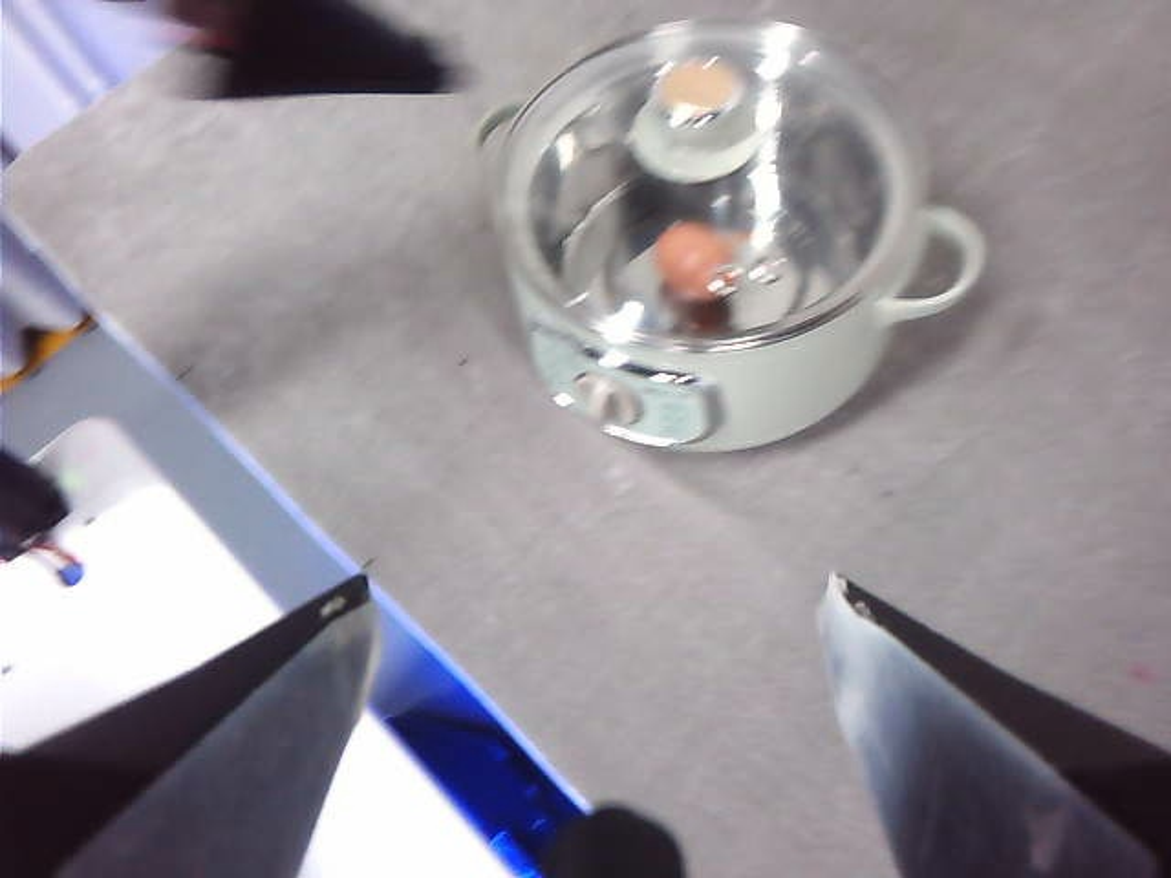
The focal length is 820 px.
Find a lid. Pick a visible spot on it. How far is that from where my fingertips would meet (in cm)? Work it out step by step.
Where the fingertips would meet: pixel (599, 595), depth ≈ 13.4 cm
Lid: pixel (707, 174), depth ≈ 42.7 cm
Ahead = object depth − fingertip depth = 42.7 − 13.4 = 29.3 cm
Right of the fingertips ≈ 5.5 cm
Down from the fingertips ≈ -16.1 cm
Distance = √(ahead² + right² + down²) = √(29.3² + 5.5² + (-16.1)²) = 33.9 cm
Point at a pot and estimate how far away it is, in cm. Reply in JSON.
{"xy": [721, 256], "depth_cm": 44.5}
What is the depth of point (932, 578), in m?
0.483
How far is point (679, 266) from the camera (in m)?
0.461
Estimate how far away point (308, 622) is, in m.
0.107
